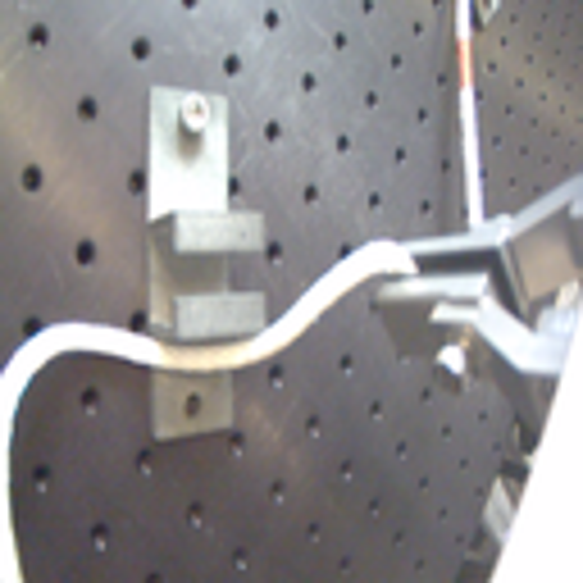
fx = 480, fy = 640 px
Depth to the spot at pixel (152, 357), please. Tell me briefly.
The camera is 14.5 cm from the spot at pixel (152, 357).

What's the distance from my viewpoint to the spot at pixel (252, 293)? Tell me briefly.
Maybe 14.4 cm.

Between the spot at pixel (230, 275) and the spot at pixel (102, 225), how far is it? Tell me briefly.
I'd say 4.8 cm.

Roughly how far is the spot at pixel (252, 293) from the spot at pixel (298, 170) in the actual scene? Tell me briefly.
roughly 5.7 cm

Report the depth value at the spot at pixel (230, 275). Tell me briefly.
Roughly 17.0 cm.

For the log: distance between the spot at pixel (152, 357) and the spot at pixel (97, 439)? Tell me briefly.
About 2.8 cm.

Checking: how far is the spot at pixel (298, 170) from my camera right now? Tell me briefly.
Its depth is about 18.6 cm.

